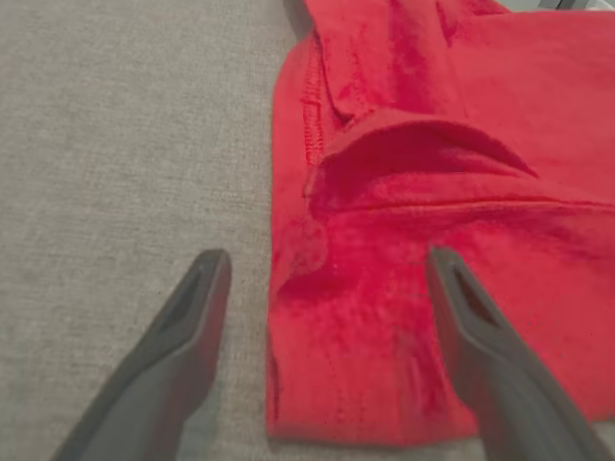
- Can you tell how far the point at (420, 14) is from the camera?
1: 0.20 metres
2: 0.35 metres
- 1
- Need to know the nearer one: the point at (570, 309) or the point at (249, 457).
1: the point at (249, 457)
2: the point at (570, 309)
- 1
- how far away is the point at (470, 371) from the camera in this shot
1: 0.08 metres
2: 0.17 metres
3: 0.04 metres
- 1
- Depth reading at the point at (63, 299)?
1: 0.12 metres
2: 0.17 metres
- 1
- Tell me the distance from the viewpoint to the point at (330, 253).
1: 0.07 metres
2: 0.13 metres
- 2
- Estimate how far the point at (408, 190) lies from the point at (249, 457) in the physical scene.
1: 0.06 metres
2: 0.04 metres
3: 0.08 metres
4: 0.11 metres
- 3
- What's the camera's distance to the point at (408, 190)?
1: 0.14 metres
2: 0.09 metres
- 1
- Distance between the point at (63, 299) and the point at (420, 14) please
1: 0.17 metres
2: 0.05 metres
3: 0.07 metres
4: 0.11 metres
- 1
